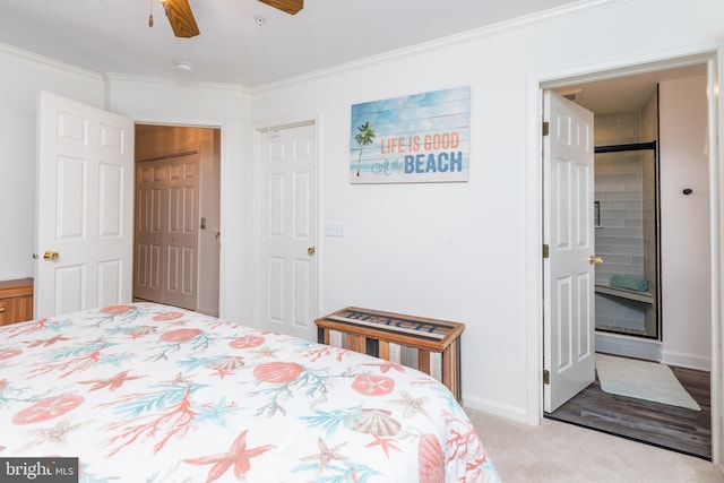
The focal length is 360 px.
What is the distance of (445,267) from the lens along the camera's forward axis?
7.87ft

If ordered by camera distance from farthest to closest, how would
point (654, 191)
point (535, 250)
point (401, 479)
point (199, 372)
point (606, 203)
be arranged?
point (606, 203), point (654, 191), point (535, 250), point (199, 372), point (401, 479)

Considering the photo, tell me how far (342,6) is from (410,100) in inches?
28.6

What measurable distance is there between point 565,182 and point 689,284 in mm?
1659

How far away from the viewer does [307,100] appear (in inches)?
118

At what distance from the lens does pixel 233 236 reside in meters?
3.30

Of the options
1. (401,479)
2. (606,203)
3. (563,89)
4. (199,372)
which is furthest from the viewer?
(606,203)

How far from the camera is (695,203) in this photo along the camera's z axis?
115 inches

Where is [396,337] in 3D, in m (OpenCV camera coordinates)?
(0.20, 0.55, 2.07)

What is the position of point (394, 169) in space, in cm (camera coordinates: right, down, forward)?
(23, -51, 255)

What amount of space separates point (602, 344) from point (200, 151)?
185 inches

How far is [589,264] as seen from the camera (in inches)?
102

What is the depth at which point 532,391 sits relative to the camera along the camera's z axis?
212 centimetres

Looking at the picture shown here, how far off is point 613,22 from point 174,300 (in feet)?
16.2

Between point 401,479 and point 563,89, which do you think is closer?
point 401,479

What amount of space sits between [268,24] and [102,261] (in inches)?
83.3

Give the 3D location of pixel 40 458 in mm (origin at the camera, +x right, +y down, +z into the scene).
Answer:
(-593, 400, 666)

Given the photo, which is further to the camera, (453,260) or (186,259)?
(186,259)

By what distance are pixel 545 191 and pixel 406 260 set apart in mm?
976

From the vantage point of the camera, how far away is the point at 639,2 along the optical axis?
185 centimetres

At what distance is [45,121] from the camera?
7.77 feet

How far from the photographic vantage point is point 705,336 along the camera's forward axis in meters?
2.88

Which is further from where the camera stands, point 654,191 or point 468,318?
point 654,191
